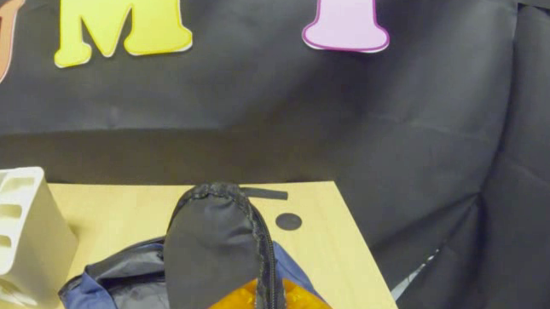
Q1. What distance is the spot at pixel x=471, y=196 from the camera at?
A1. 24.1 inches.

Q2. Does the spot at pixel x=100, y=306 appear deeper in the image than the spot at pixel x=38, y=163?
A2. Nope.

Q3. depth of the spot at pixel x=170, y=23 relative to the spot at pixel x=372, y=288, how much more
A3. 2.5 inches.

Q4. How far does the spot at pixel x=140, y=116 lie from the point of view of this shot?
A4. 22.1 inches.

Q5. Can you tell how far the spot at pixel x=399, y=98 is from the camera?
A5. 21.5 inches.

